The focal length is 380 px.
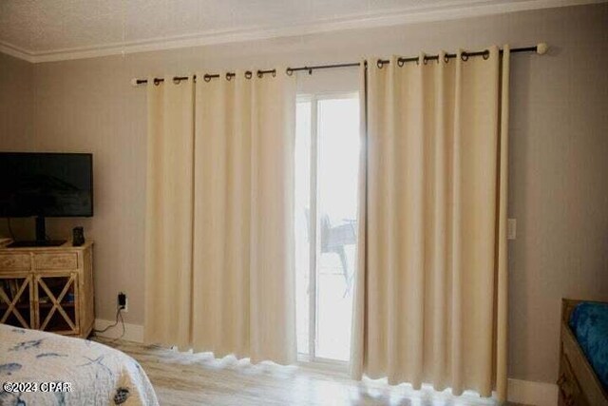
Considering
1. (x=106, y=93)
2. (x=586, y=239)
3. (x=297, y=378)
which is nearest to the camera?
(x=586, y=239)

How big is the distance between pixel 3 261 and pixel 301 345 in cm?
238

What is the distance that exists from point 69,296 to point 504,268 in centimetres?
325

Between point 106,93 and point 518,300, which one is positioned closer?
point 518,300

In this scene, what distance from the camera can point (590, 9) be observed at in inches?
87.3

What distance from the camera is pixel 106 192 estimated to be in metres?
3.26

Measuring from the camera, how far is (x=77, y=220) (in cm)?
337

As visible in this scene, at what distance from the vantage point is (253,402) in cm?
240

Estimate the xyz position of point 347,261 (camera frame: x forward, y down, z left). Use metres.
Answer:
(3.25, 0.51, -0.37)

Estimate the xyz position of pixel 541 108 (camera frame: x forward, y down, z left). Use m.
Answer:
(2.30, -0.58, -1.45)

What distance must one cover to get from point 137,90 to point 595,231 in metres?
3.45

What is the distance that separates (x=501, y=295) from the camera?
2.27 metres

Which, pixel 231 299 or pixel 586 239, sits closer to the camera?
pixel 586 239

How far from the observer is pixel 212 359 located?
2957 millimetres

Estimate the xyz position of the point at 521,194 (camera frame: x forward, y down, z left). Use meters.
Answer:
(2.35, -0.05, -1.36)

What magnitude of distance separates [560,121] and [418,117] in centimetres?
83

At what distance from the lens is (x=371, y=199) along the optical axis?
2.49m

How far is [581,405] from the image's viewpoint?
1.66 meters

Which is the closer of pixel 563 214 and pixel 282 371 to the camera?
pixel 563 214

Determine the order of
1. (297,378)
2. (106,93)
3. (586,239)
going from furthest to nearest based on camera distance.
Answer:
(106,93) > (297,378) > (586,239)

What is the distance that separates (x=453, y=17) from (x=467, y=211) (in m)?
1.25

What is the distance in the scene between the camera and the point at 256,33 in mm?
2805

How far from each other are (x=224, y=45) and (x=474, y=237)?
7.48 feet
